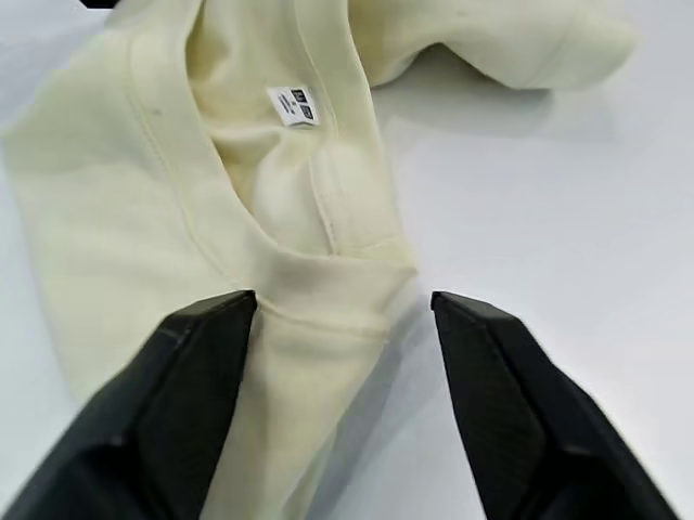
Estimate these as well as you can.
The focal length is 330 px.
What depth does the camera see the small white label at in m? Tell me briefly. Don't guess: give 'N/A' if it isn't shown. Maybe 0.131m.
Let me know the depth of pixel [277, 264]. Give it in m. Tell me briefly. Depth: 0.100m.
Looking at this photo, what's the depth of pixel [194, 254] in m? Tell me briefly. 0.113m.
